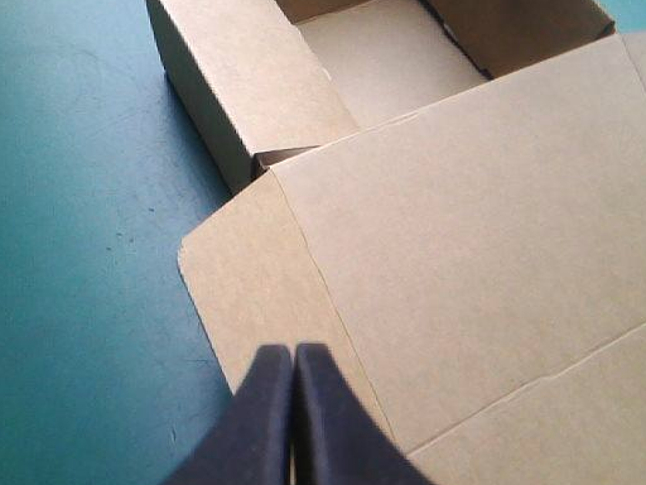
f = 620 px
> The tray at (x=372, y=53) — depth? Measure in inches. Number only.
21.0
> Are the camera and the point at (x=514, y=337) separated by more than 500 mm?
No.
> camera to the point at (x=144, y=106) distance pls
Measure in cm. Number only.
48.9
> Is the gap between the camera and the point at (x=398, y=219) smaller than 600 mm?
Yes.
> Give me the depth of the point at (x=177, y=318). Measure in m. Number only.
0.415
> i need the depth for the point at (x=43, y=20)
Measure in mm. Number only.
521
